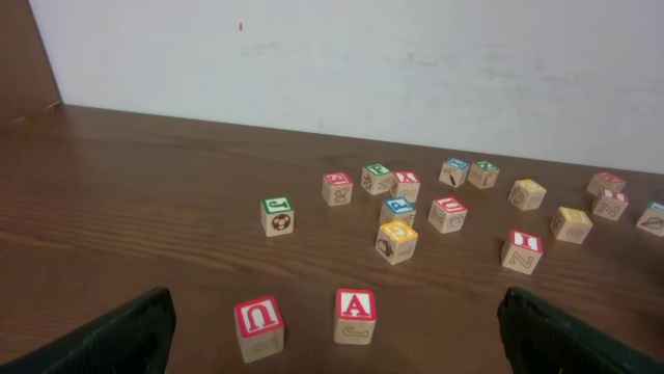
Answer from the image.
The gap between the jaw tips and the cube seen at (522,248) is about 12 inches.
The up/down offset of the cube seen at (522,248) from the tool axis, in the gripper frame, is 5 inches down.
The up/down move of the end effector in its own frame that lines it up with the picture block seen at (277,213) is 4 inches down.
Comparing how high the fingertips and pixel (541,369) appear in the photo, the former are higher.
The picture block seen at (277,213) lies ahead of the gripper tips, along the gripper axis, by 9 inches.
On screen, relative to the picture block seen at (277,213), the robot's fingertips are lower.
